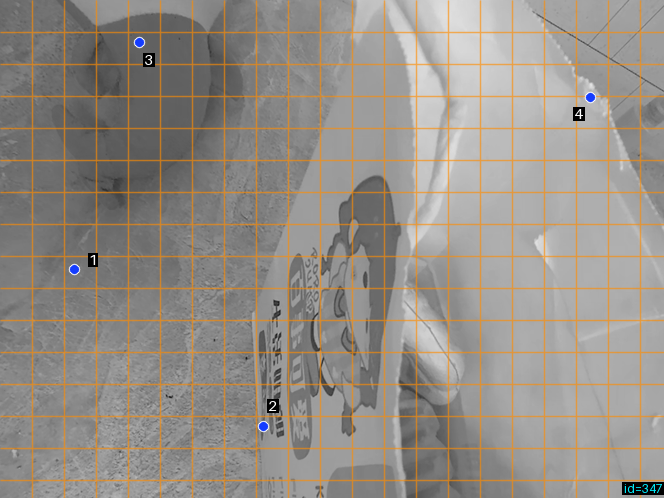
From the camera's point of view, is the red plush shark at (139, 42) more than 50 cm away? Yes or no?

No.

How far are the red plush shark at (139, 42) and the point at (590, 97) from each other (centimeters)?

Around 29.3 cm.

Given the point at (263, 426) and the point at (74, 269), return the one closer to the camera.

The point at (263, 426).

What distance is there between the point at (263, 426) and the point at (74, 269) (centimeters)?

Around 16.7 cm.

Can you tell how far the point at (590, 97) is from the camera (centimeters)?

Around 17.1 cm.

